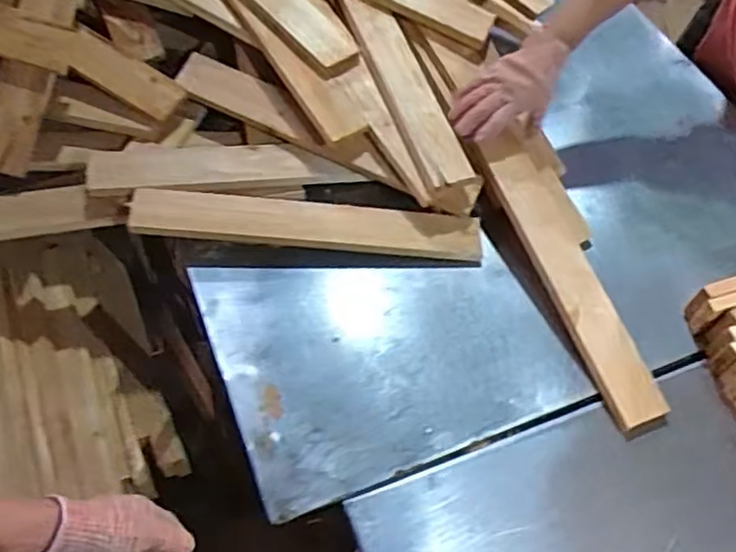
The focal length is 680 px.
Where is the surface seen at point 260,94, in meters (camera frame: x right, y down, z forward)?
(-0.166, -0.280, 1.054)

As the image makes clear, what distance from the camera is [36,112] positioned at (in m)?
0.995

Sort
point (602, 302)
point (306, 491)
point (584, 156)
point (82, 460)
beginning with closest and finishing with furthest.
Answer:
point (306, 491) → point (602, 302) → point (82, 460) → point (584, 156)

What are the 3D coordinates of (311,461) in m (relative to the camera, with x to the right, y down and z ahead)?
(-0.068, 0.222, 0.817)

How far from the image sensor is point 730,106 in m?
1.222

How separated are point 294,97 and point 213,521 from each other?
2.987 feet

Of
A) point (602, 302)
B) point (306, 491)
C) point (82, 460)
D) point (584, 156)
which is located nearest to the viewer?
point (306, 491)

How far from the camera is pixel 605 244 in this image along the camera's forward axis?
1031 millimetres

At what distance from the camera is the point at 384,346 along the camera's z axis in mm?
910

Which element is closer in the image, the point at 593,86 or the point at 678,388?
the point at 678,388

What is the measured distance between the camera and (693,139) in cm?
115.0

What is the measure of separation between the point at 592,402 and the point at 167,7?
0.864 metres

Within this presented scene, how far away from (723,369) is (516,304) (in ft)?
0.914

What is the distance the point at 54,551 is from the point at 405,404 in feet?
1.388

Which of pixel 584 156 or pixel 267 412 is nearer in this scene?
pixel 267 412

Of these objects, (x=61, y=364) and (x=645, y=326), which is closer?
(x=645, y=326)

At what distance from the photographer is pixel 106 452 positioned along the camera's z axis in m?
0.996

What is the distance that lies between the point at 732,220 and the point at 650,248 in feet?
0.473

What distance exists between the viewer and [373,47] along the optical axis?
1030mm

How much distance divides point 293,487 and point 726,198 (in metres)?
0.796

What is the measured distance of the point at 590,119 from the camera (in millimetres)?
1148

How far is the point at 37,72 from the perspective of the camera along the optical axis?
0.973m

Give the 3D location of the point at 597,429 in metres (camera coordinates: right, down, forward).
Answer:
(0.289, 0.194, 0.863)
